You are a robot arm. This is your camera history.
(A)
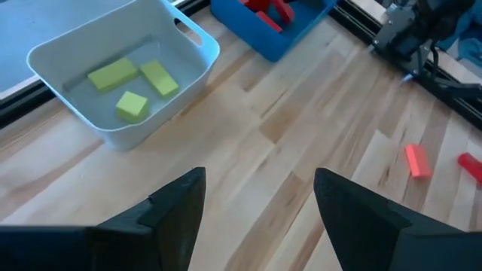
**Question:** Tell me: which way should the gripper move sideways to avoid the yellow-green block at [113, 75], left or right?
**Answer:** right

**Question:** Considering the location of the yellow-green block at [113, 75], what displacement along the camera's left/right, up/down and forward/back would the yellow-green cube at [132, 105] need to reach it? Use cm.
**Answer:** left: 4.0 centimeters, up: 4.6 centimeters, forward: 2.6 centimeters

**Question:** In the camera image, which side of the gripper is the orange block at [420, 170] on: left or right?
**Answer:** right

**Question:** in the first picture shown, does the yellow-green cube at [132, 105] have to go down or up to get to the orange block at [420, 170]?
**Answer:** down

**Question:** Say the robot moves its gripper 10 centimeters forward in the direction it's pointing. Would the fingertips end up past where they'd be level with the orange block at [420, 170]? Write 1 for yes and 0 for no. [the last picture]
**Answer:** 0

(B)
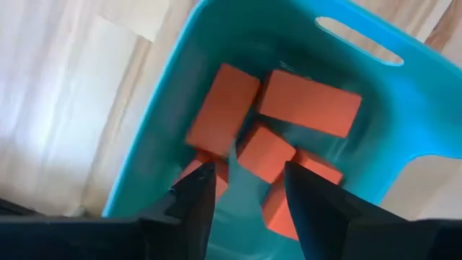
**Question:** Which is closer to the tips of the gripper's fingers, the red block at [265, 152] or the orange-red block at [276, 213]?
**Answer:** the red block

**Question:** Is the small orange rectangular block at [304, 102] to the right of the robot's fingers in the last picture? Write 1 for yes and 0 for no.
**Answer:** 1

